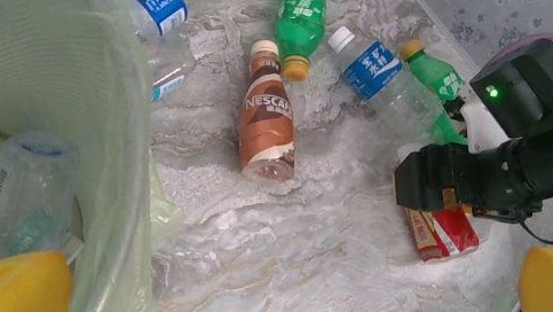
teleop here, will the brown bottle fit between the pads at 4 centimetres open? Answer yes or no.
No

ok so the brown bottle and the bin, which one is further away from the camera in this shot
The brown bottle

